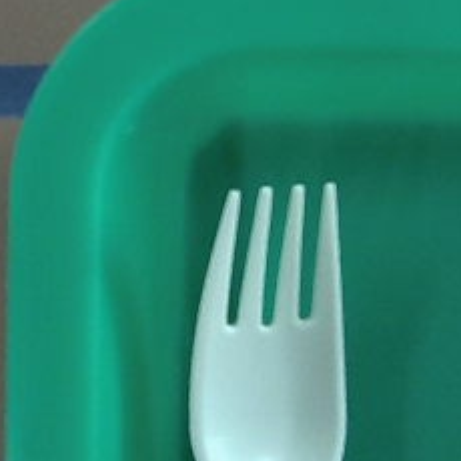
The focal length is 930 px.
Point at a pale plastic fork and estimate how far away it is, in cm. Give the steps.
Position in the image: (267, 381)
Edge pixels: (189, 401), (345, 401)
Size in pixels = 345 - 189 = 156 px
Real size ≈ 2.5 cm
Depth = focal length × real size / size in pixels = 930 × 2.5 / 156 = 14.9 cm
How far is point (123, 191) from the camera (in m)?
0.147
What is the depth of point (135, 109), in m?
0.140
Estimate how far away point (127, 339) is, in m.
0.149
